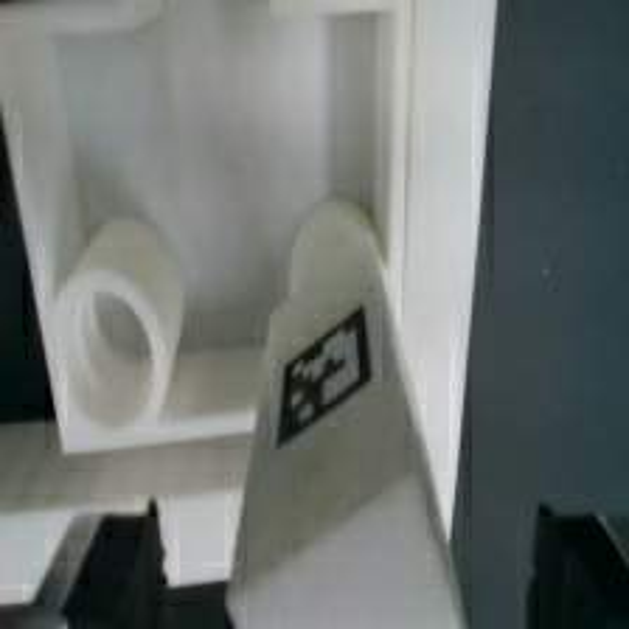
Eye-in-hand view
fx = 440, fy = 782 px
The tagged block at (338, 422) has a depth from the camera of 3.4 inches.
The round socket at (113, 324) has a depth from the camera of 6.1 inches.
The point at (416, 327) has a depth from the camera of 5.3 inches.
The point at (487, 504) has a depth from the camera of 7.6 inches.
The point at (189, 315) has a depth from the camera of 6.3 inches.
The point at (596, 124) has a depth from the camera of 6.1 inches.
